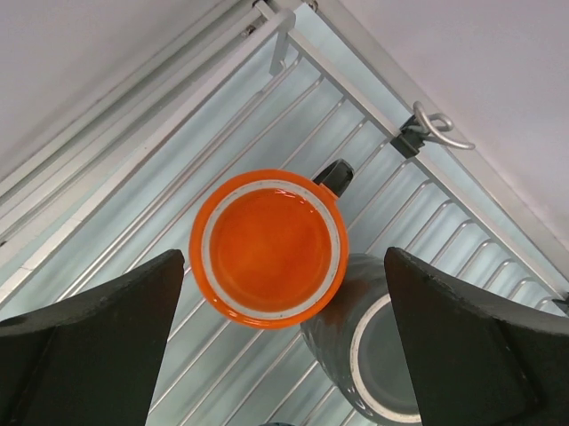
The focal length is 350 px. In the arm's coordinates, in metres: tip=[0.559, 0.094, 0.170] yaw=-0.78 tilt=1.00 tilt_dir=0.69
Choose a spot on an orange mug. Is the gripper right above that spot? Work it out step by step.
Orange mug: pixel (266, 248)
Where the gripper would land: (275, 256)
Gap right in the image ≈ -0.005 m
Gap up in the image ≈ 0.004 m
Image right, in the arm's axes = (cos(yaw), sin(yaw)) = (cos(-0.78), sin(-0.78)) = (0.711, -0.703)
Image up, in the arm's axes = (-sin(yaw), cos(yaw)) = (0.703, 0.711)
Move = gap right × image right + gap up × image up = -0.005 × (0.711, -0.703) + 0.004 × (0.703, 0.711) = (-0.001, 0.006) m
Target = tip + move = (0.559, 0.094) + (-0.001, 0.006) = (0.558, 0.100) m
Distance to move = √((-0.001)² + 0.006²) = 0.006 m
Lined up (within 0.02 m)? 0.006 < 0.02, so yes
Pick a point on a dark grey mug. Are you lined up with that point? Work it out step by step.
Dark grey mug: pixel (378, 368)
Where the gripper would land: (275, 256)
Gap right in the image ≈ 0.053 m
Gap up in the image ≈ -0.060 m
Image right, in the arm's axes = (cos(yaw), sin(yaw)) = (cos(-0.78), sin(-0.78)) = (0.711, -0.703)
Image up, in the arm's axes = (-sin(yaw), cos(yaw)) = (0.703, 0.711)
Move = gap right × image right + gap up × image up = 0.053 × (0.711, -0.703) + (-0.060) × (0.703, 0.711) = (-0.004, -0.080) m
Target = tip + move = (0.559, 0.094) + (-0.004, -0.080) = (0.555, 0.014) m
Distance to move = √((-0.004)² + (-0.080)²) = 0.080 m
Lined up (within 0.02 m)? 0.080 ≥ 0.02, so no
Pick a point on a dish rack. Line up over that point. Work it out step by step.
Dish rack: pixel (427, 231)
Where the gripper would land: (275, 256)
Gap right in the image ≈ 0.155 m
Gap up in the image ≈ 0.020 m
Image right, in the arm's axes = (cos(yaw), sin(yaw)) = (cos(-0.78), sin(-0.78)) = (0.711, -0.703)
Image up, in the arm's axes = (-sin(yaw), cos(yaw)) = (0.703, 0.711)
Move = gap right × image right + gap up × image up = 0.155 × (0.711, -0.703) + 0.020 × (0.703, 0.711) = (0.124, -0.095) m
Target = tip + move = (0.559, 0.094) + (0.124, -0.095) = (0.683, -0.001) m
Distance to move = √(0.124² + (-0.095)²) = 0.156 m
Lined up before moving (within 0.02 m)? 0.156 ≥ 0.02, so no
